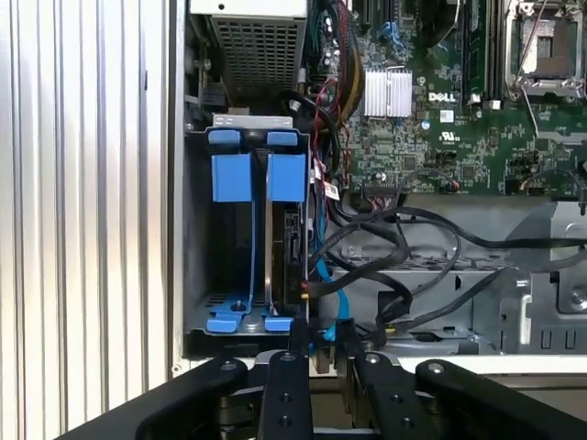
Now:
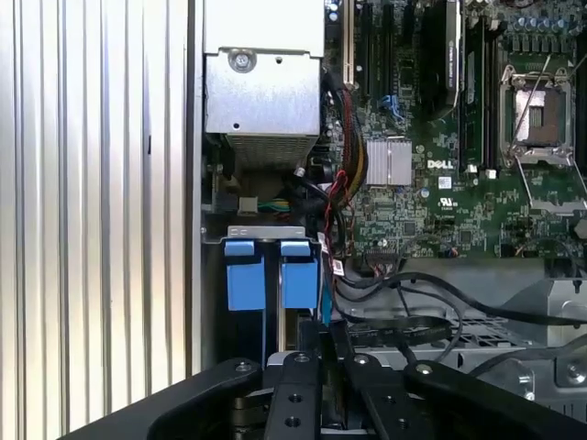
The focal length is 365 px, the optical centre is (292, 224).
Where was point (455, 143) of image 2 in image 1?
[458, 75]
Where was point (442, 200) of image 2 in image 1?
[444, 134]
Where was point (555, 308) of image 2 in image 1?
[558, 231]
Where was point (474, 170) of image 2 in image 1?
[477, 99]
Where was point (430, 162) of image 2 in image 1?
[432, 95]
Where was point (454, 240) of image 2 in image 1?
[456, 176]
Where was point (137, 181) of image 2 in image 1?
[133, 113]
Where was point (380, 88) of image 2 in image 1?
[380, 18]
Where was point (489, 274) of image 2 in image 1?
[492, 214]
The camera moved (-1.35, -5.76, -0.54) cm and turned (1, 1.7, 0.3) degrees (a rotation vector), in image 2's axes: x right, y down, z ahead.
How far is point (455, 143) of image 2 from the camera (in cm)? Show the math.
In image 1: (458, 75)
Lens distortion: small
With the camera's turn undone = (458, 75) rotated by (-1, -1.7, -0.3) degrees = (443, 83)
Disparity in y = 83 - 143 = -60 px
Pixels from centre = 83 - 224 = -141 px
Depth = (focal length × move down - pixels from centre × move ahead) / disparity = (365 × (-5.76) - (-141) × (-0.54)) / (-60) = (-2102.4 - 76.14) / (-60) = -2178.54 / (-60) = 36.3 cm
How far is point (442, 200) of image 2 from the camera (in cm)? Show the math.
In image 1: (444, 134)
Lens distortion: small
With the camera's turn undone = (444, 134) rotated by (-1, -1.7, -0.3) degrees = (430, 141)
Disparity in y = 141 - 200 = -59 px
Pixels from centre = 141 - 224 = -83 px
Depth = (focal length × move down - pixels from centre × move ahead) / disparity = (365 × (-5.76) - (-83) × (-0.54)) / (-59) = (-2102.4 - 44.82) / (-59) = -2147.22 / (-59) = 36.4 cm
